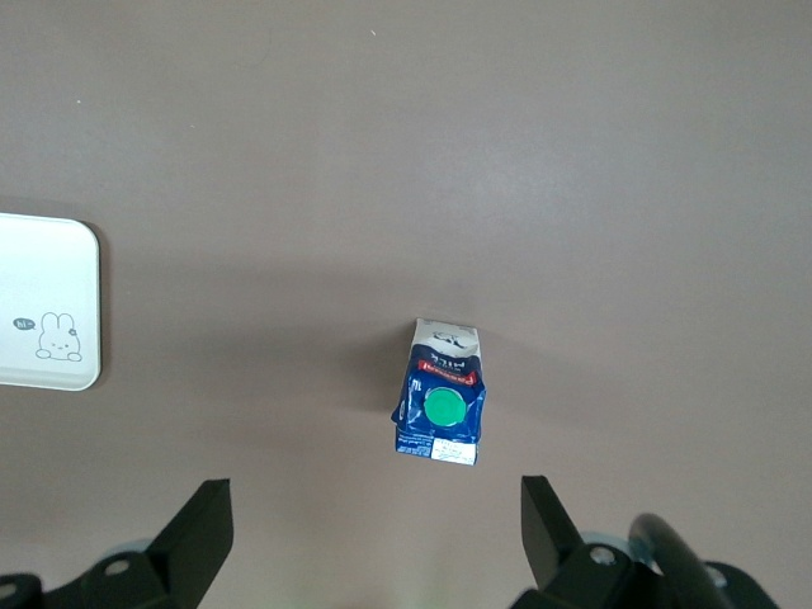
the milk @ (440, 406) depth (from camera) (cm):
42
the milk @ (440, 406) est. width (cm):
7
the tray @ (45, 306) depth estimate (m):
0.62
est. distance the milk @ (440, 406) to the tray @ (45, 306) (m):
0.54
